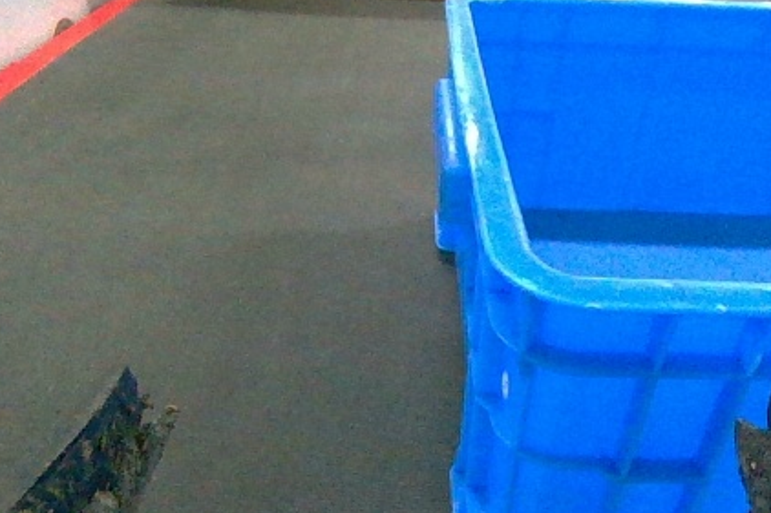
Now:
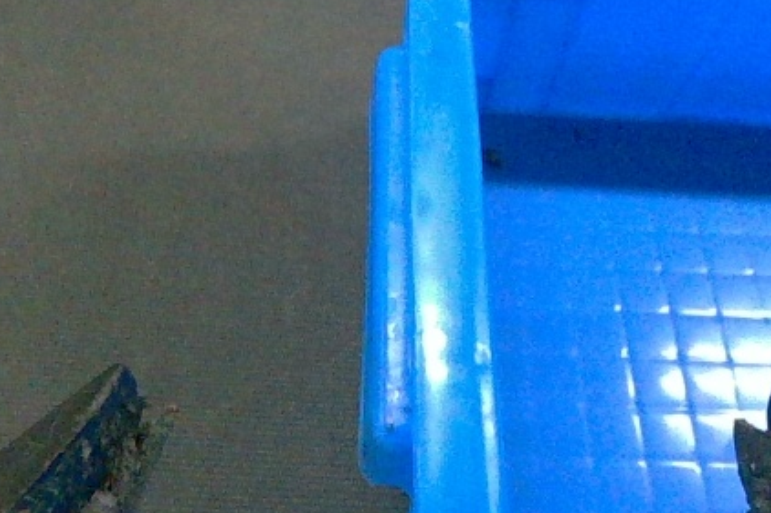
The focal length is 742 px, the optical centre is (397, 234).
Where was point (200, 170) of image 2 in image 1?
[313, 241]
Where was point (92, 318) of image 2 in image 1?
[248, 304]
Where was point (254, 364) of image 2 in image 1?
[353, 326]
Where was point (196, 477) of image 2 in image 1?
[318, 374]
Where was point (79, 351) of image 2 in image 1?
[241, 319]
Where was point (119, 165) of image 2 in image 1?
[262, 238]
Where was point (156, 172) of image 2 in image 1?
[286, 241]
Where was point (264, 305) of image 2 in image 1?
[358, 301]
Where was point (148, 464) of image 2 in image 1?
on the gripper
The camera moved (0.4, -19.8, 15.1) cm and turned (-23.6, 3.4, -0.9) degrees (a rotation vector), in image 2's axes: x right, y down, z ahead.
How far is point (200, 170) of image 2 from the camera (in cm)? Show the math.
Same point in image 1: (313, 241)
Lens distortion: small
Corrected for the turn = (313, 241) rotated by (23.6, -3.4, 0.9) degrees = (260, -85)
Parallax in y = -85 - 170 = -255 px
Pixels from centre = -85 - 234 = -319 px
Depth = (focal length × move down - pixels from centre × move ahead) / parallax = (742 × (-19.8) - (-319) × 15.1) / (-255) = (-14691.6 - (-4816.9)) / (-255) = -9874.7 / (-255) = 38.7 cm
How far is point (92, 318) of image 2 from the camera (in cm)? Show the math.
Same point in image 1: (248, 304)
Lens distortion: small
Corrected for the turn = (248, 304) rotated by (23.6, -3.4, 0.9) degrees = (194, -14)
Parallax in y = -14 - 318 = -332 px
Pixels from centre = -14 - 234 = -248 px
Depth = (focal length × move down - pixels from centre × move ahead) / parallax = (742 × (-19.8) - (-248) × 15.1) / (-332) = (-14691.6 - (-3744.8)) / (-332) = -10946.8 / (-332) = 33.0 cm
